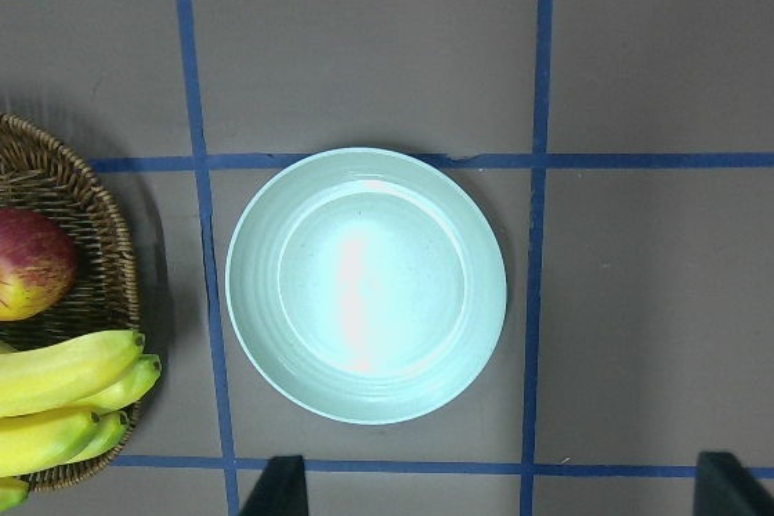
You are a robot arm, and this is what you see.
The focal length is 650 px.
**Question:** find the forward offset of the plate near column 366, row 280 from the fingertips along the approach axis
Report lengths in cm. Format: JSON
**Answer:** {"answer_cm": 31.3}

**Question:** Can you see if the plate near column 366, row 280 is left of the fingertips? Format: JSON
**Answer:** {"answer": true}

